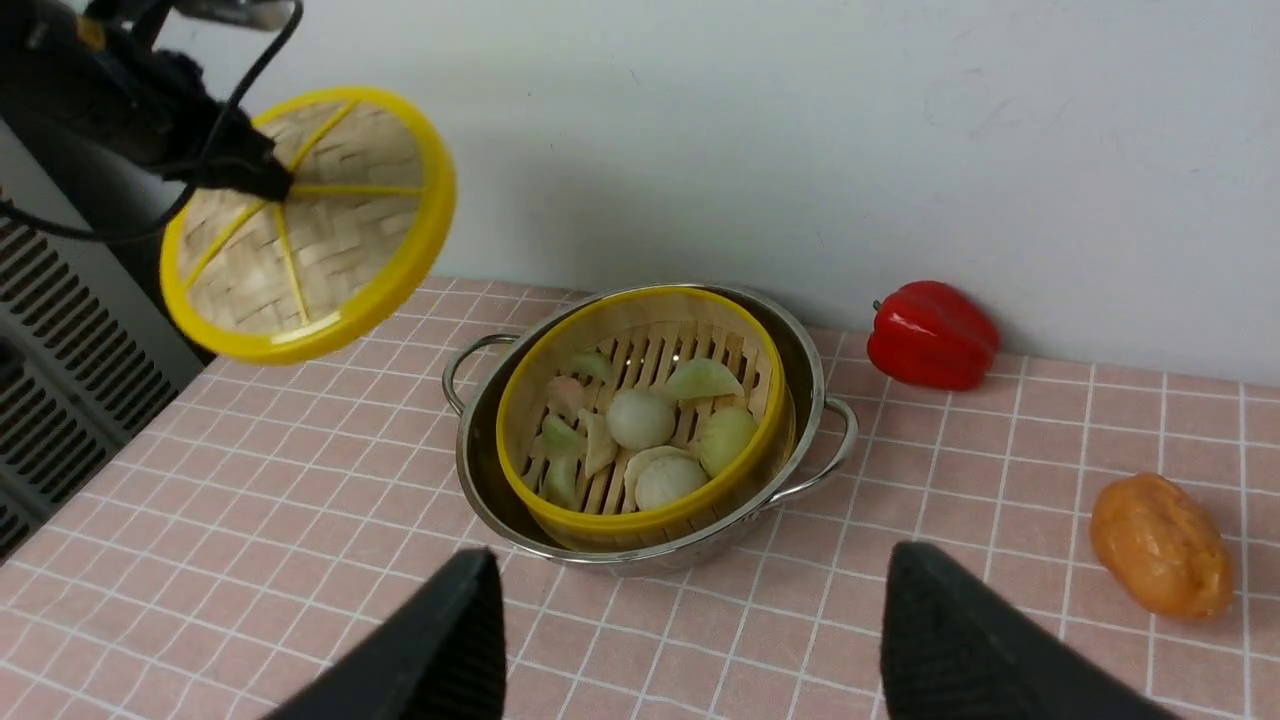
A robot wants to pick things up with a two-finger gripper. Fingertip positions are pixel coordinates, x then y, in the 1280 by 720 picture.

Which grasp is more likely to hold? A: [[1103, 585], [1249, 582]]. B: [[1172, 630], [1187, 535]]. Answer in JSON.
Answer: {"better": "A", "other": "finger_hits_object"}

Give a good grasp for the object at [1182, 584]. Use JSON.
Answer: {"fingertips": [[1091, 566], [1237, 554]]}

